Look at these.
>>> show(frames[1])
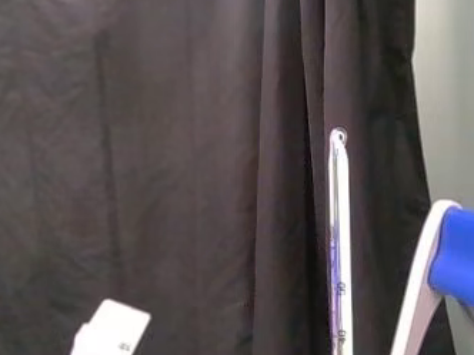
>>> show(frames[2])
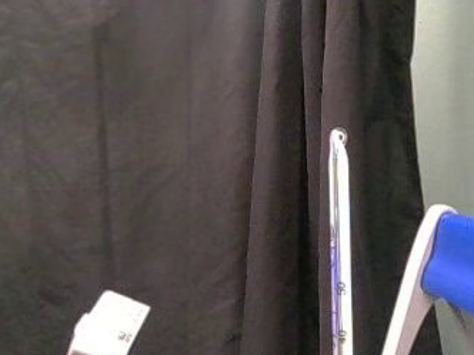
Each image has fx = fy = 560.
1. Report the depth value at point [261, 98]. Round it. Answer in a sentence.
The camera depth at point [261, 98] is 41 in.
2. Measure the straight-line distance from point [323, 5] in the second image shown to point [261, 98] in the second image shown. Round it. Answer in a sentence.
The 3D distance between point [323, 5] in the second image shown and point [261, 98] in the second image shown comes to 8 in.
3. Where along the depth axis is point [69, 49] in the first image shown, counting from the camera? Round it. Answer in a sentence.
Seen from the camera, point [69, 49] in the first image shown lies at a depth of 49 in.
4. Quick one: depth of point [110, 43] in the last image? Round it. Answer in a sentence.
In camera coordinates, point [110, 43] in the last image has a depth of 48 in.
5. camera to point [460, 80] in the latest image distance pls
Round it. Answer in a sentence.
Along the camera's viewing axis, point [460, 80] in the latest image is 44 in out.
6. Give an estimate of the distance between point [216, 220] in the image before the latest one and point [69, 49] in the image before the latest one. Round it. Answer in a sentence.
Measured point to point, point [216, 220] in the image before the latest one and point [69, 49] in the image before the latest one are 19 in apart.
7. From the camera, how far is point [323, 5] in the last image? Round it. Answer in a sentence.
Along the camera's viewing axis, point [323, 5] in the last image is 37 in out.
